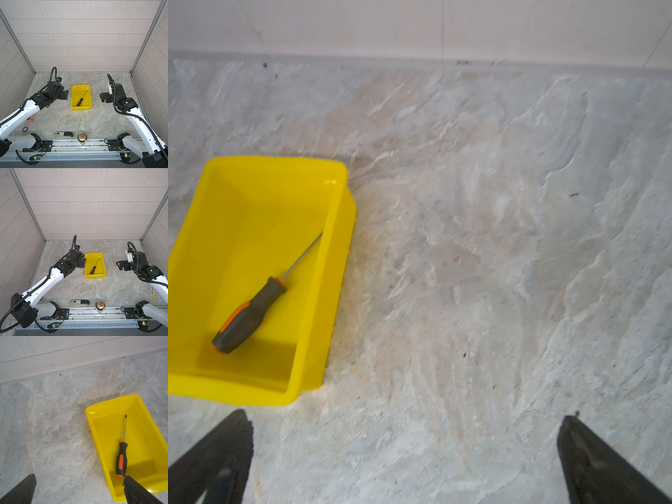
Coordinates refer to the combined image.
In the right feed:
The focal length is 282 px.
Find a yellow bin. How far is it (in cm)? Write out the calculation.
Pixel: (168, 280)
Endpoints: (218, 401), (268, 157)
Size in pixels = √((268 − 218)² + (401 − 157)²) = 249 px
Real size ≈ 25.2 cm
Distance = focal length × real size / size in pixels = 282 × 25.2 / 249 = 28.5 cm
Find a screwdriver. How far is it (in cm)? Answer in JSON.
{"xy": [251, 312], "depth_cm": 33.8}
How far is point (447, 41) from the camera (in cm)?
44.7
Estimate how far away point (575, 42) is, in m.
0.416
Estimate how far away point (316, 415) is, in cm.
31.0
